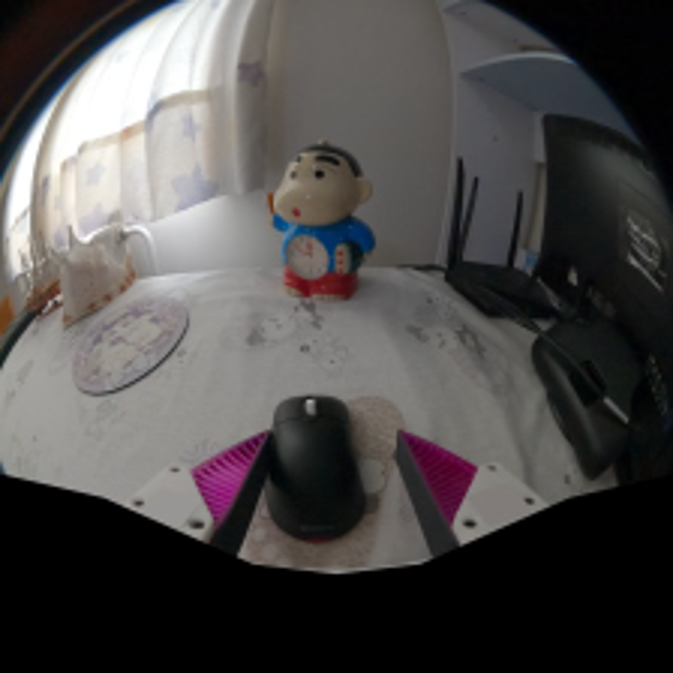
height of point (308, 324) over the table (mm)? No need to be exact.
0 mm

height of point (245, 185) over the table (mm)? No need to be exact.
146 mm

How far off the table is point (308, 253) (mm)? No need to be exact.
69 mm

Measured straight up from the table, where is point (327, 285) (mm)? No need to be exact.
25 mm

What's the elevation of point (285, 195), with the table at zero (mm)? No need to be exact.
151 mm

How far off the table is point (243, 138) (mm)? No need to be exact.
264 mm

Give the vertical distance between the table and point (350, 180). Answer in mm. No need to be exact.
171 mm

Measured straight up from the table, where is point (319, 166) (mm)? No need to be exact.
187 mm

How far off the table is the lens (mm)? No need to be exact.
197 mm

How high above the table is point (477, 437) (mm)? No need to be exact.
0 mm

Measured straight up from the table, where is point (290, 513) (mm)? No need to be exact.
26 mm

